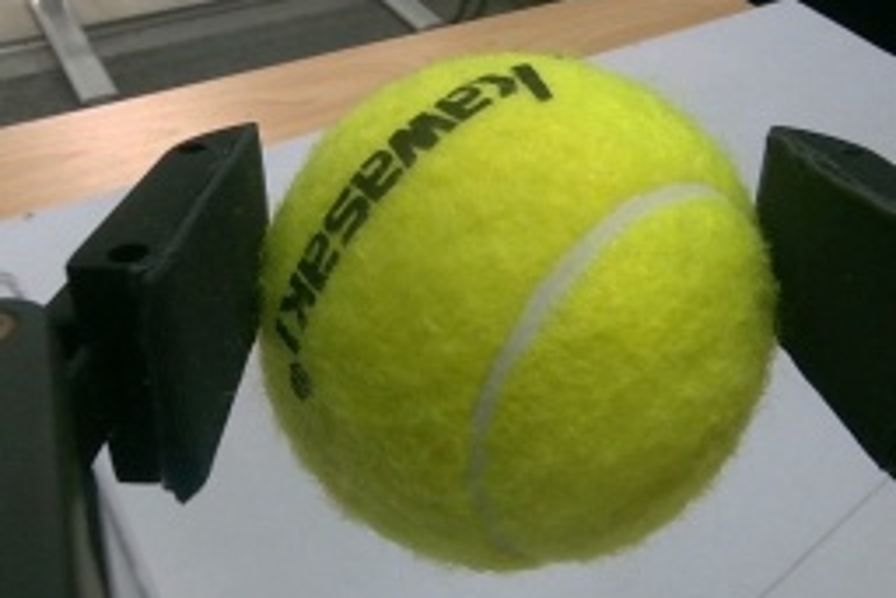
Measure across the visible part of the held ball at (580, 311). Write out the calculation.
Real span ≈ 5.3 cm
Endpoints: (264, 311), (771, 311)
Span in pixels = 771 − 264 = 507 px
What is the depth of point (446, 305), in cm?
6.7
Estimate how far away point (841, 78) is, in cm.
55.6
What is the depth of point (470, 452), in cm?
6.8
